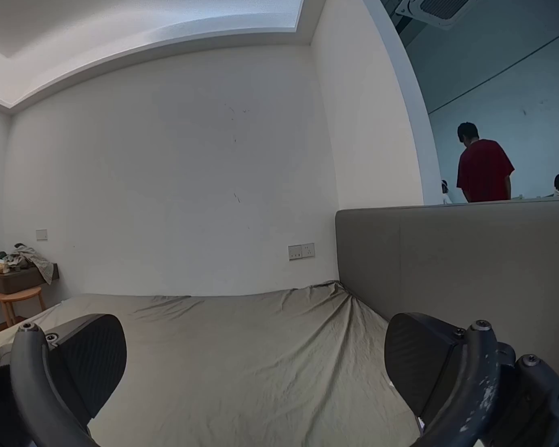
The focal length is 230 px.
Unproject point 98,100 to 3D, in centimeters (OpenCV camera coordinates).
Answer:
(-149.2, -99.7, 130.3)

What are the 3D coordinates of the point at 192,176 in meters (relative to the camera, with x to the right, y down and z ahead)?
(-0.582, -0.314, 1.434)

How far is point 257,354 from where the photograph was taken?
796 mm

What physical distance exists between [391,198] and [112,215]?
1.75 meters

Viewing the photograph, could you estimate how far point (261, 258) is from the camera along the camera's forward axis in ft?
4.93

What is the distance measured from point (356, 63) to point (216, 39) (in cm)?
110.4

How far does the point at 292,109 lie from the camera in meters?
1.49

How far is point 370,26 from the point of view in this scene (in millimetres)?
730

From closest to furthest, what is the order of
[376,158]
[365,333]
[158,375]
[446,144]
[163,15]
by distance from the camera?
[158,375], [365,333], [376,158], [163,15], [446,144]

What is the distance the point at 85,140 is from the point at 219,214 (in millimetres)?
1308

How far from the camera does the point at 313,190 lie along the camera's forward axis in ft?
5.00

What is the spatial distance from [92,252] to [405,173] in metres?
2.03

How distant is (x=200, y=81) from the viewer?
1413mm

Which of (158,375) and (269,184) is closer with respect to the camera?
(158,375)

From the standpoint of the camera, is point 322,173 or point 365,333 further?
point 322,173

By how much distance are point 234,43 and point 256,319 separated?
1.92m

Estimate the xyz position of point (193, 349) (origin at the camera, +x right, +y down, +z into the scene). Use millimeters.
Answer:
(-343, 531, 821)

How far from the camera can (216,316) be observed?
3.787 ft

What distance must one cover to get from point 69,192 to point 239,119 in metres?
1.50

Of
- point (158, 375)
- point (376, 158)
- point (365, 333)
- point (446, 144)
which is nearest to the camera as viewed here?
point (158, 375)

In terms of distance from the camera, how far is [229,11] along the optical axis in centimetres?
132.3

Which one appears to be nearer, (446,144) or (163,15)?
(163,15)

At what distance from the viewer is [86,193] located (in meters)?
1.33
